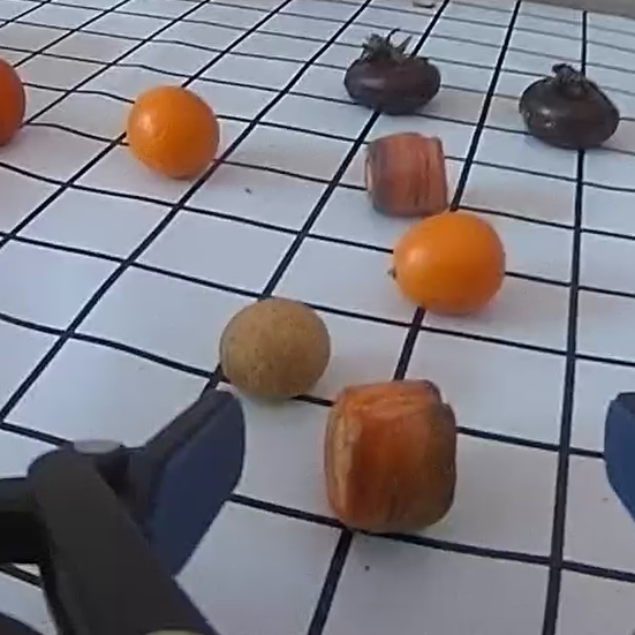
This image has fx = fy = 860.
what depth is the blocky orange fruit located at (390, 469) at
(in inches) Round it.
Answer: approx. 7 in
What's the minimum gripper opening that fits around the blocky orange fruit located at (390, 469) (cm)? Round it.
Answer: approx. 3 cm
